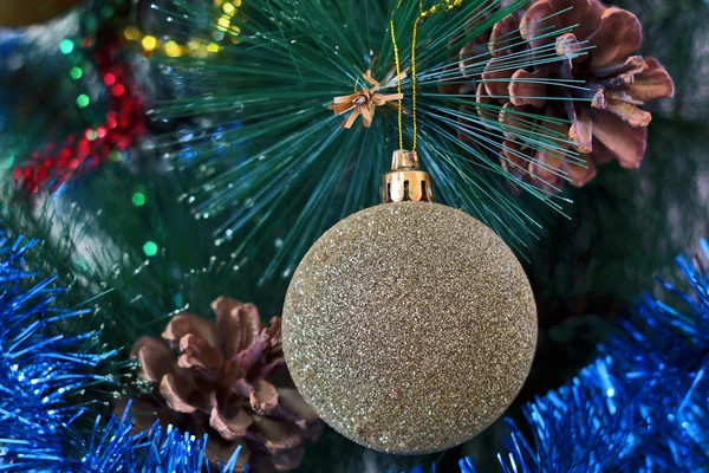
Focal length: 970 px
Q1. Would a ruler show the gold glitter ornament ball as wider than 30 millimeters?
A: No
B: Yes
A1. B

Q2. The ornament cap near (407, 180) width?
A: 82 millimeters
B: 22 millimeters
C: 12 millimeters
D: 43 millimeters
A2. C

Q3. The ornament cap near (407, 180) — depth?
A: 239 millimeters
B: 123 millimeters
A3. A

